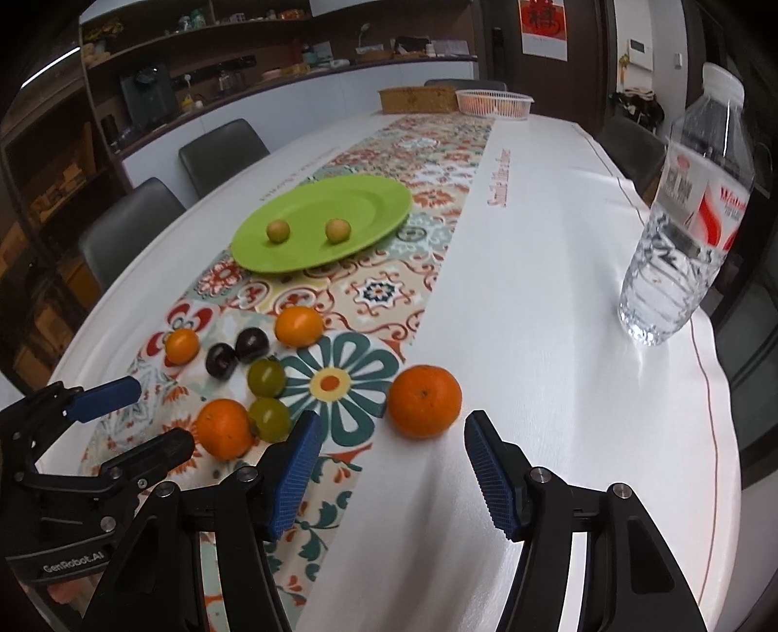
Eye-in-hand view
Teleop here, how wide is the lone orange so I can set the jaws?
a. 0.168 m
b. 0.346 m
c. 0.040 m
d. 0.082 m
c
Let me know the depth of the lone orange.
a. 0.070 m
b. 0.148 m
b
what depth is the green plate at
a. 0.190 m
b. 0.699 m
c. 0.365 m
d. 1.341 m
c
